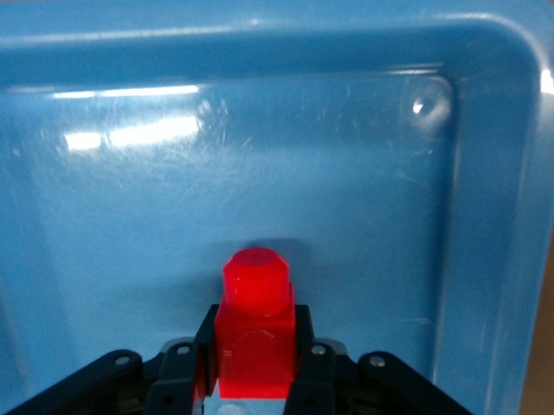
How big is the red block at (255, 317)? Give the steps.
Physical size ≈ 5.9 cm
Edges: (255, 248), (255, 398)
Size in pixels = 398 - 248 = 150 px
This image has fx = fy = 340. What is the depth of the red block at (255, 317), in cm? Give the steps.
Depth = focal length × physical size / size in pixels = 340 × 5.9 / 150 = 13.4 cm
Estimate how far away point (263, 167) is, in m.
0.147
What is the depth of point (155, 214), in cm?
15.2
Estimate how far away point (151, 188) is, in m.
0.149
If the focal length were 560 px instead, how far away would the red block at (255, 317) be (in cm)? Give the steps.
Depth = focal length × physical size / size in pixels = 560 × 5.9 / 150 = 22.0 cm
